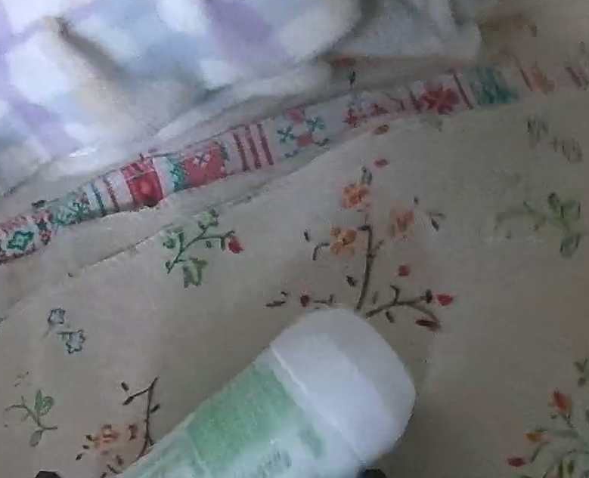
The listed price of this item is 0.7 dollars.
Say which is nearer to the lens: the spot at pixel (565, 170) or the white plastic bottle near (284, 401).
Answer:
The white plastic bottle near (284, 401)
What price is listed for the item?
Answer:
0.7 dollars
Is the separation between the spot at pixel (475, 23) and the camera under 9 centimeters? Write 1 for yes and 0 for no.
Answer:
0
Depth of the spot at pixel (306, 390) from the viewer? Round it.
Answer:
Approx. 10 centimeters
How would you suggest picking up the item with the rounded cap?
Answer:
Grip gently around its body
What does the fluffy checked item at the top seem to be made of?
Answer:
Soft, fleecy fabric
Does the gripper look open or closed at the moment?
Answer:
Open, tips spread apart
